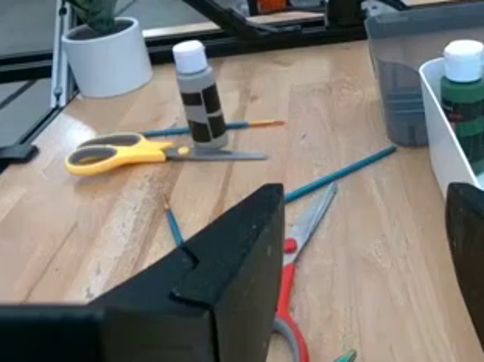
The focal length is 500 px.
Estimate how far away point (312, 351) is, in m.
0.264
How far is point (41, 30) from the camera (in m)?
3.381
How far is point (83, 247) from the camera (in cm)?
36.5
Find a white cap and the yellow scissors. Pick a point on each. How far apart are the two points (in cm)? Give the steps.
White cap: at (462, 52), depth ≈ 34.8 cm
Yellow scissors: at (120, 149), depth ≈ 46.5 cm
Difference across the image ≈ 29.2 cm
Depth difference = 46.5 - 34.8 = 11.7 cm
Straight-line distance = sqrt(difference across the image^2 + depth difference^2) = sqrt(29.2^2 + 11.7^2) = 31.5 cm
